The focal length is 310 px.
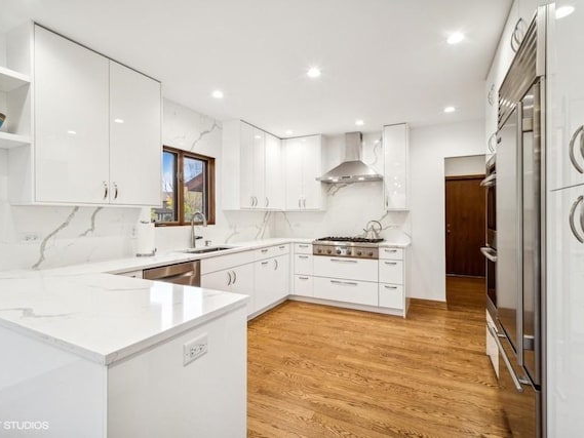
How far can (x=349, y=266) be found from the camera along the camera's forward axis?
411 centimetres

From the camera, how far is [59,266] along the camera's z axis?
2.26 meters

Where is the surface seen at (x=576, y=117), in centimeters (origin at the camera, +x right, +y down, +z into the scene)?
(87, -31, 94)

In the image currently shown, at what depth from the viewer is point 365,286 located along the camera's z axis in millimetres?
3997

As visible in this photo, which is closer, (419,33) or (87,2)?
(87,2)

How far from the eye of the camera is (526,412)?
1341 millimetres

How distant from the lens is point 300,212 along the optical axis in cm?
515

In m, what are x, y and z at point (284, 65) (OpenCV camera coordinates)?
(-0.06, -1.26, 2.51)

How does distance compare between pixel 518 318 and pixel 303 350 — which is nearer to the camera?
pixel 518 318

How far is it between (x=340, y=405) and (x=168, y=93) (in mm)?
3127

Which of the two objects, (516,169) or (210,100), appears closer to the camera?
(516,169)

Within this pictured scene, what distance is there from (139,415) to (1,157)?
2094mm

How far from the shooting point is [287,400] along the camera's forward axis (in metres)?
2.09

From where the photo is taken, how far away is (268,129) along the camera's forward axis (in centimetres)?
443

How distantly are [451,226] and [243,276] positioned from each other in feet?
15.5

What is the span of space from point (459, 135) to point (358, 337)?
3.02 metres

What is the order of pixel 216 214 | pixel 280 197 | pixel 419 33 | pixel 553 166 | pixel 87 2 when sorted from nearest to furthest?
pixel 553 166 < pixel 87 2 < pixel 419 33 < pixel 216 214 < pixel 280 197

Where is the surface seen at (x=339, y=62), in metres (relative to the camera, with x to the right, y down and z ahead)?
(0.38, -1.26, 2.46)

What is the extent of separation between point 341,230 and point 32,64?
3991 millimetres

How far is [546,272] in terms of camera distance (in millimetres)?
1169

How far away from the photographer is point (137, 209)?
2.89 metres

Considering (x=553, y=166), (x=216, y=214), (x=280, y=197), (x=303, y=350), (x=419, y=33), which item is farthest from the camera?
(x=280, y=197)

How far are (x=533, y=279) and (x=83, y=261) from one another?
2890mm
